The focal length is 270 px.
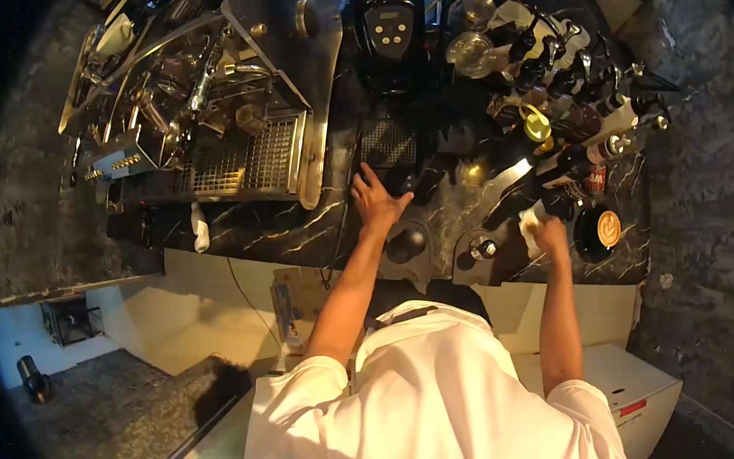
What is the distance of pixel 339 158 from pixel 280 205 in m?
0.197

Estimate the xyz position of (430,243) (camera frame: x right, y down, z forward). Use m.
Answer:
(0.150, 0.034, 0.626)

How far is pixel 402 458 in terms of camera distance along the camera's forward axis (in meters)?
0.163

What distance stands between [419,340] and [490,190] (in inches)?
15.96

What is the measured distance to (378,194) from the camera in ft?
1.839

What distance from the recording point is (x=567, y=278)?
0.389 meters

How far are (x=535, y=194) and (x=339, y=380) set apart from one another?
2.042 feet

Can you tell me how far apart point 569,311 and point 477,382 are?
259mm

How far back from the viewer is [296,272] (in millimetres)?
1604

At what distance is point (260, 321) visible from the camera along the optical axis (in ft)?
5.495

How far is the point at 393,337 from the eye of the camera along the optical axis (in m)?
0.458

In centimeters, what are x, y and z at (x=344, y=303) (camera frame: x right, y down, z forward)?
(-3.9, 12.5, 44.7)

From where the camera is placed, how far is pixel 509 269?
61.6cm

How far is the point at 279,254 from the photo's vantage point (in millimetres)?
690

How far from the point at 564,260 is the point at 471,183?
29.7cm

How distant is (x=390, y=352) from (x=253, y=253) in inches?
19.14

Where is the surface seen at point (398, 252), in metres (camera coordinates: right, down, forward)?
(0.072, 0.054, 0.619)

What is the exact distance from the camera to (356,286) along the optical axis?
1.510 ft
